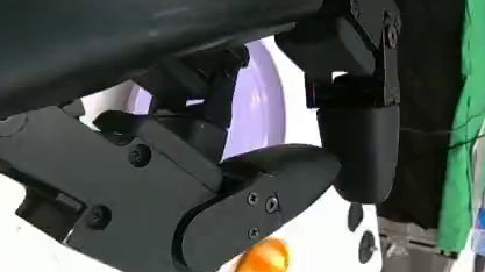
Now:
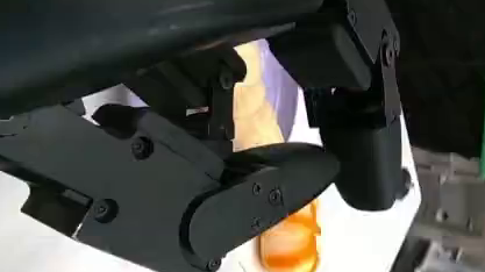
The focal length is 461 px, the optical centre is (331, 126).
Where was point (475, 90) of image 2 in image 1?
[435, 160]
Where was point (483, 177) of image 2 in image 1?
[439, 248]
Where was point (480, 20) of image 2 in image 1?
[445, 93]
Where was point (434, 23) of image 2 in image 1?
[400, 93]
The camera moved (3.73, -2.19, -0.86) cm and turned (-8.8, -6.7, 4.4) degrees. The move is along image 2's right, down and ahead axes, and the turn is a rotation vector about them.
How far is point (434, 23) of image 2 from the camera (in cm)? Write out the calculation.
Match in image 1: (400, 93)
Lens distortion: small
Corrected for the turn = (400, 93) rotated by (8.8, 6.7, -4.4) degrees = (453, 11)
Parallax in x = 453 - 434 = 19 px
Pixels from centre = 453 - 331 = 122 px
Depth = (focal length · move right - pixels from centre · move ahead) / parallax = (461 · 3.73 - 122 · (-0.86)) / 19 = (1719.53 - (-104.92)) / 19 = 1824.45 / 19 = 96.0 cm
